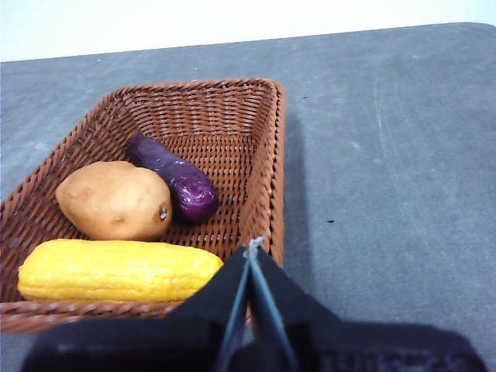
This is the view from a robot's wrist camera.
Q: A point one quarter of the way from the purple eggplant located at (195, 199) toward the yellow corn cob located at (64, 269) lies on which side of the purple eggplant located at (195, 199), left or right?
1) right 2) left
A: 2)
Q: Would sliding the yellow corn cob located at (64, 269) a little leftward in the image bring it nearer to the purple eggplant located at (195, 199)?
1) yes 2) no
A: 2)
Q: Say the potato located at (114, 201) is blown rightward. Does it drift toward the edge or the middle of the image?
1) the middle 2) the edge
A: 1)
